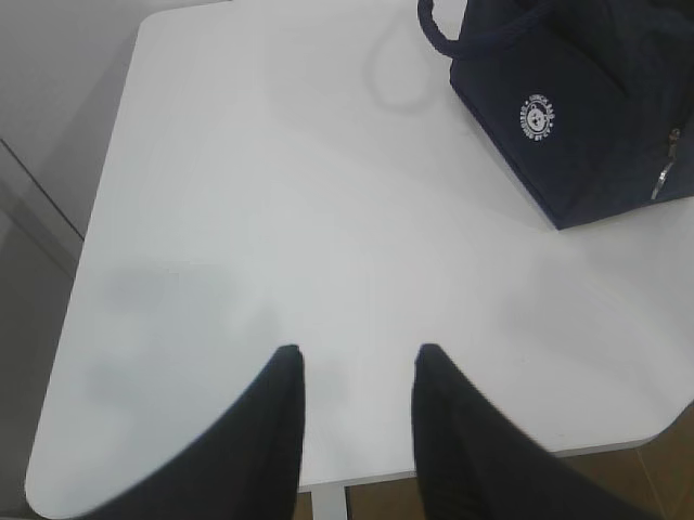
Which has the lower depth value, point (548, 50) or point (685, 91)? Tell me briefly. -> Of point (548, 50) and point (685, 91), the shallower in depth is point (685, 91).
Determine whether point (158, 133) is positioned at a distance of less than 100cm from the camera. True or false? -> true
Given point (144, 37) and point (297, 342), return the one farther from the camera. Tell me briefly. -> Between point (144, 37) and point (297, 342), the more distant from the lens is point (144, 37).
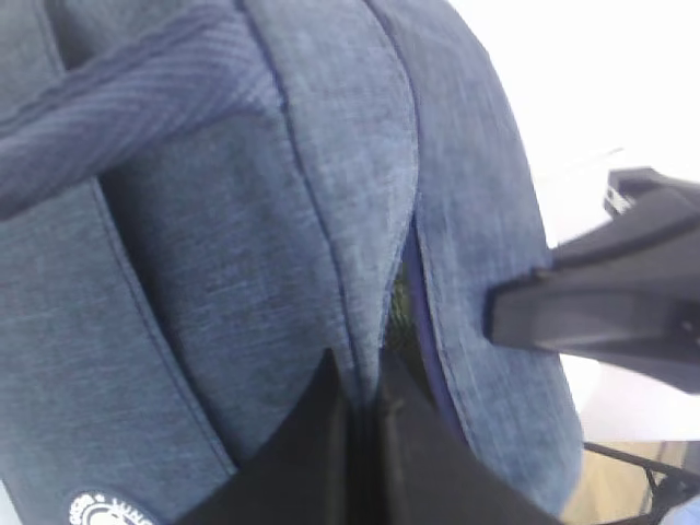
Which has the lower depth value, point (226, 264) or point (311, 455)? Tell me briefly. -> Of point (226, 264) and point (311, 455), the shallower in depth is point (311, 455).
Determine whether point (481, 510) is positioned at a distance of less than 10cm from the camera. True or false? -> true
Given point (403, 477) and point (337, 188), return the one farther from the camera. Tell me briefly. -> Between point (403, 477) and point (337, 188), the more distant from the lens is point (337, 188).
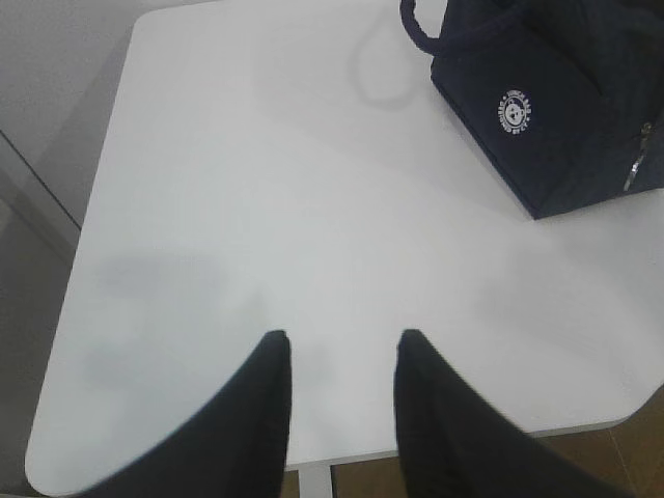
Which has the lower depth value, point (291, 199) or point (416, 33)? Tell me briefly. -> Of point (291, 199) and point (416, 33), the shallower in depth is point (416, 33).
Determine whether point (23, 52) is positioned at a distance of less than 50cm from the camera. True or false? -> false
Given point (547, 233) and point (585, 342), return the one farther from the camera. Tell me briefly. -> Between point (547, 233) and point (585, 342), the more distant from the lens is point (547, 233).
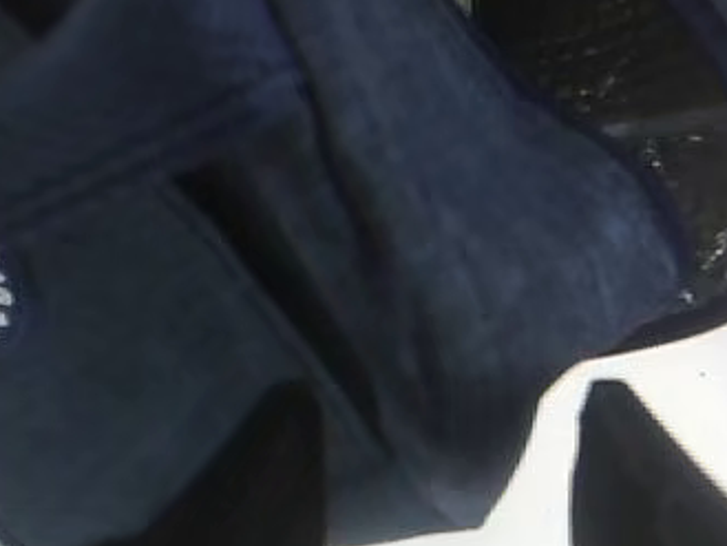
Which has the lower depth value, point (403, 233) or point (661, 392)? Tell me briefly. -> Of point (403, 233) and point (661, 392), the shallower in depth is point (403, 233).
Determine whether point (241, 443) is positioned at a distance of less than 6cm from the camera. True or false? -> false
